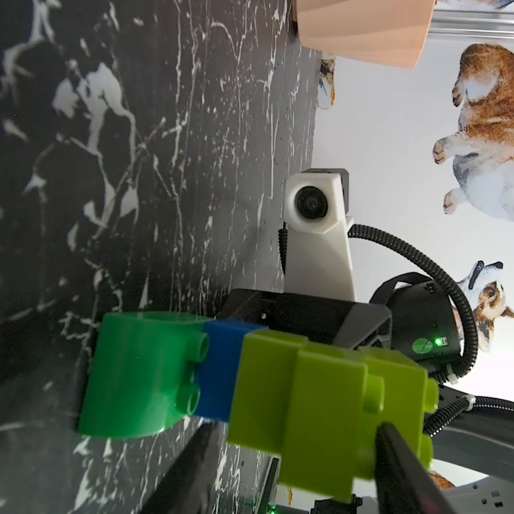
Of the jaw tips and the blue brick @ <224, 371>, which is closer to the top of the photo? the blue brick @ <224, 371>
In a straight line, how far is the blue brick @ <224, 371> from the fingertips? 3.3 centimeters
